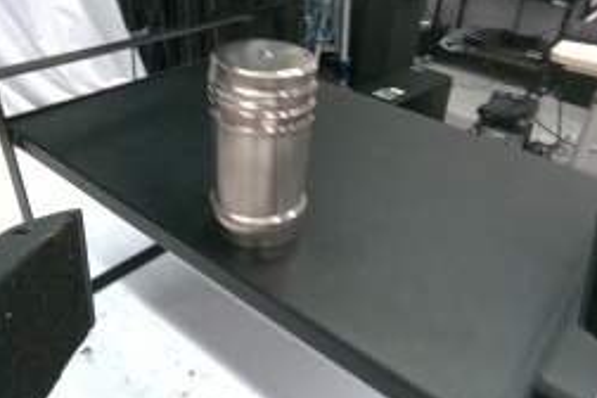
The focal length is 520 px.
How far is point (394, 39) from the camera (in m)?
2.353
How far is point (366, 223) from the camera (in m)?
0.242
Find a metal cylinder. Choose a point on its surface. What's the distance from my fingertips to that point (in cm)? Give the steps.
Where the fingertips would meet: pixel (327, 236), depth ≈ 11.2 cm
Metal cylinder: pixel (259, 140), depth ≈ 19.3 cm
Forward = object depth - fingertip depth = 19.3 - 11.2 = 8.1 cm
Right of the fingertips ≈ -1.9 cm
Down from the fingertips ≈ -3.0 cm
Straight-line distance = √(forward² + right² + down²) = √(8.1² + (-1.9)² + (-3.0)²) = 8.8 cm
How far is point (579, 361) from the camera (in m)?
0.137
